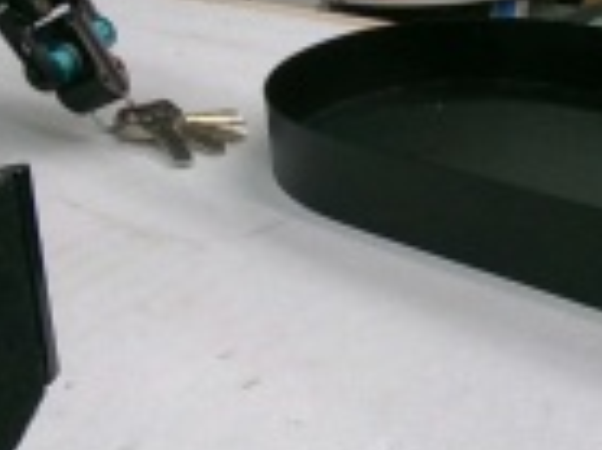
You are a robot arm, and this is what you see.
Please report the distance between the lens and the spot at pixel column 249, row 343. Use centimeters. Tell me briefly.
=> The distance from the camera to the spot at pixel column 249, row 343 is 24.6 centimeters.
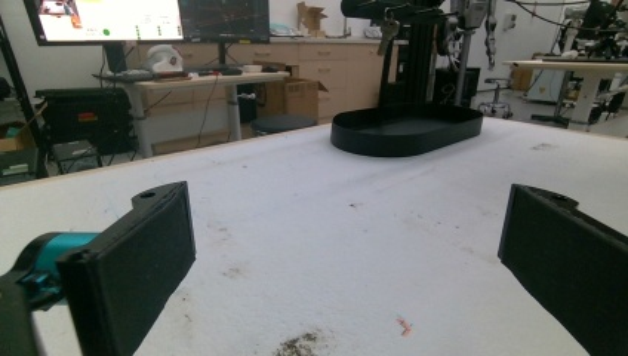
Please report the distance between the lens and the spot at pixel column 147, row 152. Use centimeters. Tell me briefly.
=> The distance from the camera to the spot at pixel column 147, row 152 is 173.6 centimeters.
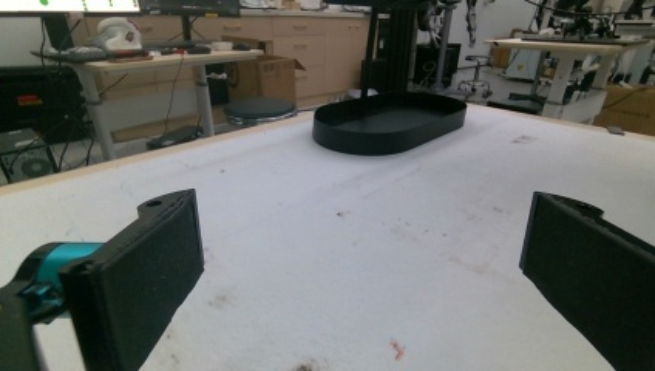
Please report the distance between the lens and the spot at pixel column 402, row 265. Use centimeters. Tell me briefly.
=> The distance from the camera to the spot at pixel column 402, row 265 is 24.1 centimeters.
